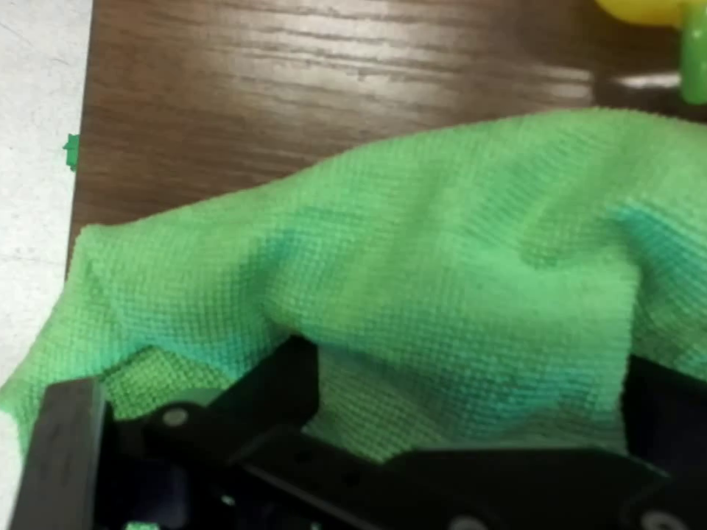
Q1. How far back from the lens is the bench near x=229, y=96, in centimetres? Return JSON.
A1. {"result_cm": 16.0}

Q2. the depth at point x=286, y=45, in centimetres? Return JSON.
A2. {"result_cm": 15.8}

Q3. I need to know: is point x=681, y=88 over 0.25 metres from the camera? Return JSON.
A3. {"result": false}

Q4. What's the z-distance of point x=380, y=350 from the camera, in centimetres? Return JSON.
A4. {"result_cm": 11.6}

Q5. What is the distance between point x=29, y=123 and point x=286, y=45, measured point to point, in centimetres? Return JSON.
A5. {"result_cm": 97.8}

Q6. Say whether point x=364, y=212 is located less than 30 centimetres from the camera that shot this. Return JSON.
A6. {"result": true}

